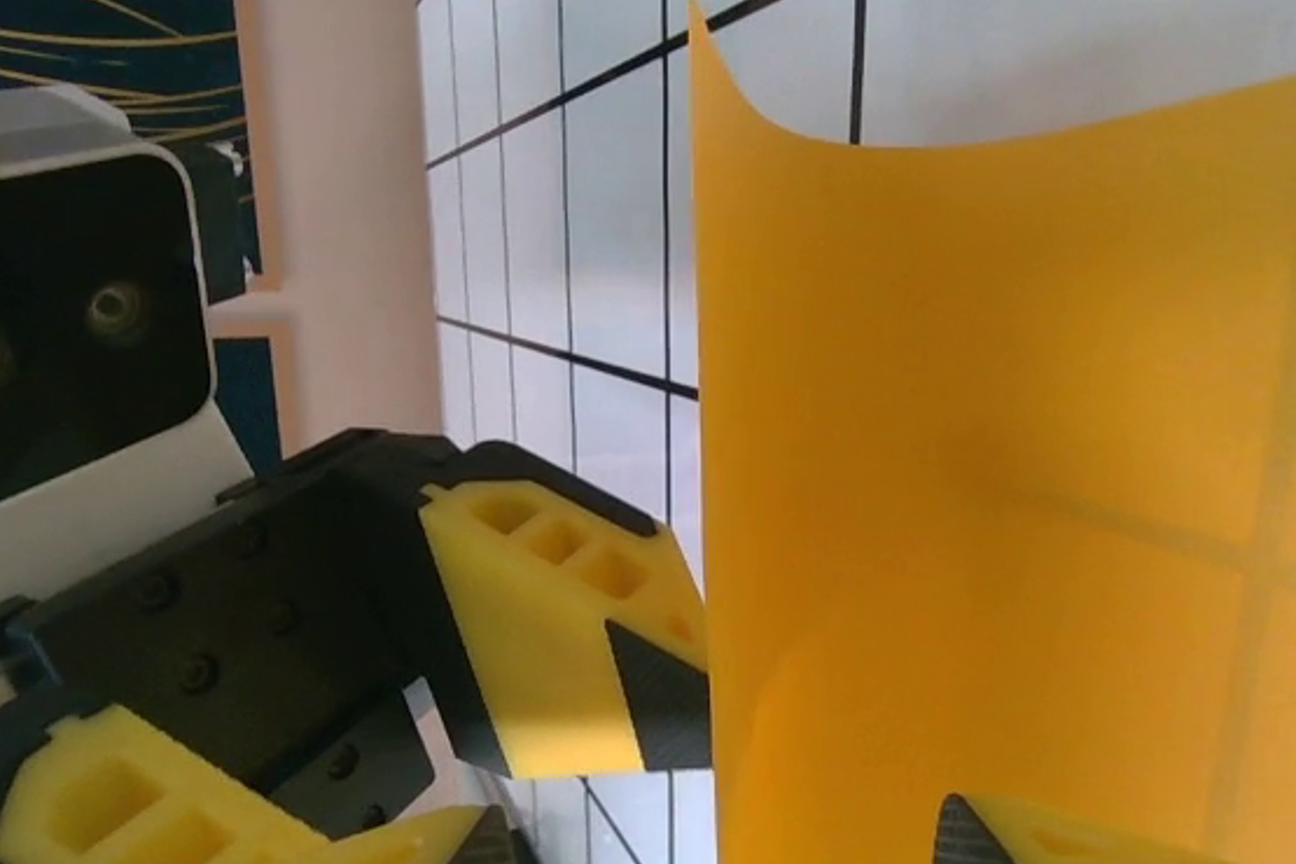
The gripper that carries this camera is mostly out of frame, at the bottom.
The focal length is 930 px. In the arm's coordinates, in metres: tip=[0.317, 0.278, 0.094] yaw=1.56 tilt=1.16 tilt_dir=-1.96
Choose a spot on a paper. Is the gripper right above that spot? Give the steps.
Paper: at (1082, 409)
Where the gripper would land: (1251, 716)
Gap right in the picture ≈ -0.029 m
Gap up in the picture ≈ 0.042 m
Picture right, in the arm's axes = (cos(yaw), sin(yaw)) = (cos(1.56), sin(1.56)) = (0.011, 1.000)
Picture up, in the arm's axes = (-sin(yaw), cos(yaw)) = (-1.000, 0.011)
Move = gap right × picture right + gap up × picture up = -0.029 × (0.011, 1.000) + 0.042 × (-1.000, 0.011) = (-0.042, -0.029) m
New position = tip + move = (0.317, 0.278) + (-0.042, -0.029) = (0.275, 0.249) m
Length of the move = √((-0.042)² + (-0.029)²) = 0.051 m
Lined up (within 0.02 m)? 0.051 ≥ 0.02, so no
